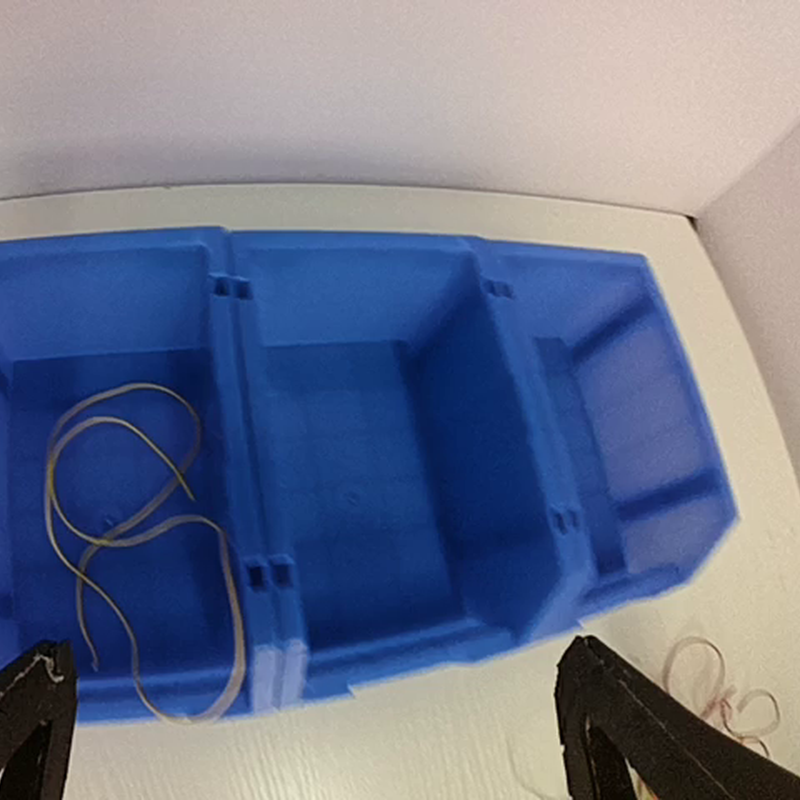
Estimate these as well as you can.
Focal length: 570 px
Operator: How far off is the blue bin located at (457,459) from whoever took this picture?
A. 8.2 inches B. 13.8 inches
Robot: B
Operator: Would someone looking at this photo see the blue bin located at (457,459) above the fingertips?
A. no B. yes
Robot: B
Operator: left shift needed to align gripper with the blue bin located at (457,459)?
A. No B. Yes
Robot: A
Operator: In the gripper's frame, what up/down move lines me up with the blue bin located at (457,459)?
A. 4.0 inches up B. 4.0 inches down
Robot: B
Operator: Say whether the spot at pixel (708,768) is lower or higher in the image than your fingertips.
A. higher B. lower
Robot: B
